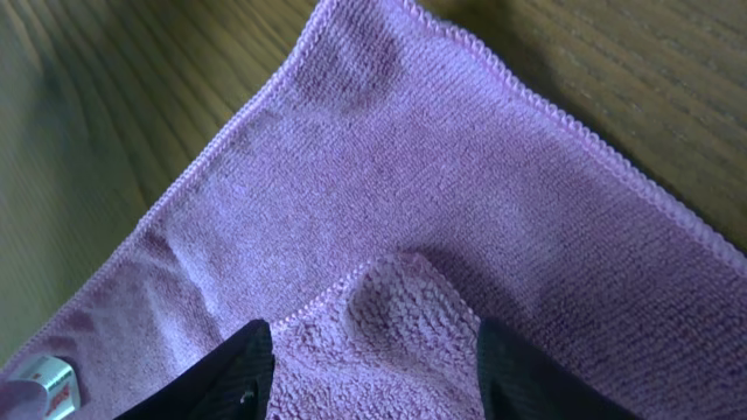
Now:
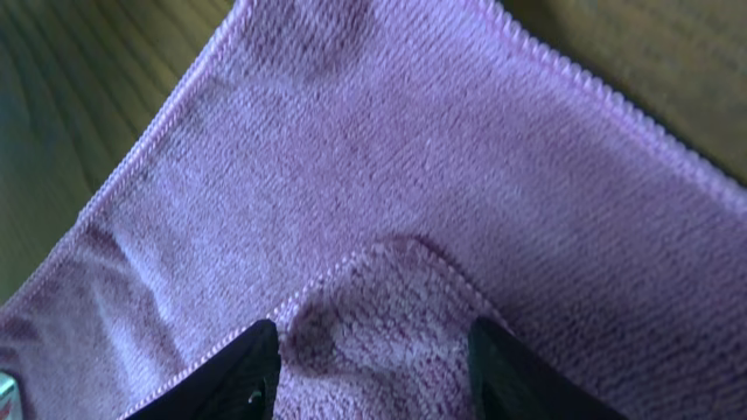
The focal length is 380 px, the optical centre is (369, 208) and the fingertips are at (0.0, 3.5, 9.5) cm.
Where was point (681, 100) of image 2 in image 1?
[646, 137]
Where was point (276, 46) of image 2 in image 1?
[320, 87]
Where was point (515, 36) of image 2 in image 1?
[514, 87]
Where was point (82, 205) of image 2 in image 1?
[141, 214]
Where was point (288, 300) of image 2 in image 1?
[316, 298]
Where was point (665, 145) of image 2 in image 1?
[631, 174]
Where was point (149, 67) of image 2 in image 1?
[200, 93]
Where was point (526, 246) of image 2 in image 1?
[522, 253]
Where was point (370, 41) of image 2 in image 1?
[396, 83]
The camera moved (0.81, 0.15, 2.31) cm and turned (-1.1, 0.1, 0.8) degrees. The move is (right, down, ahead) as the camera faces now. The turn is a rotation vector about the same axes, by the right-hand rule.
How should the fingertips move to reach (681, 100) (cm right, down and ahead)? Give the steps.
Match in image 1: (646, 137)
Lens distortion: small
Without the rotation = (646, 137) rotated by (1.1, -0.1, -0.8) degrees = (645, 126)
Disparity in x = 645 - 681 = -36 px
Pixels from centre = 645 - 369 = 276 px
Depth = (focal length × move right - pixels from centre × move ahead) / disparity = (380 × 0.81 - 276 × 2.31) / (-36) = (307.8 - 637.56) / (-36) = -329.76 / (-36) = 9.2 cm
Right of the camera = (x - centre x) × depth / focal length = (681 - 369) × 9.2 / 380 = 7.6 cm
Down from the camera = (y - centre y) × depth / focal length = (100 - 208) × 9.2 / 380 = -2.6 cm
Offset = (right, down, depth) - fingertips = (7.6, -2.6, 9.2) - (0.0, 3.5, 9.5) = (7.6, -6.1, -0.3) cm
Between the fingers? no
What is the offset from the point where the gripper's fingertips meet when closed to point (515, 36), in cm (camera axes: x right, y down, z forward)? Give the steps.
Match in image 1: (514, 87)
Lens distortion: small
Without the rotation = (514, 87) rotated by (1.1, -0.1, -0.8) degrees = (512, 77)
Disparity in y = 77 - 36 = 41 px
Pixels from centre = 77 - 208 = -131 px
Depth = (focal length × move down - pixels from centre × move ahead) / disparity = (380 × 0.15 - (-131) × 2.31) / 41 = (57 - (-302.61)) / 41 = 359.61 / 41 = 8.8 cm
Right of the camera = (x - centre x) × depth / focal length = (515 - 369) × 8.8 / 380 = 3.4 cm
Down from the camera = (y - centre y) × depth / focal length = (36 - 208) × 8.8 / 380 = -4.0 cm
Offset = (right, down, depth) - fingertips = (3.4, -4.0, 8.8) - (0.0, 3.5, 9.5) = (3.4, -7.5, -0.7) cm
Between the fingers? no
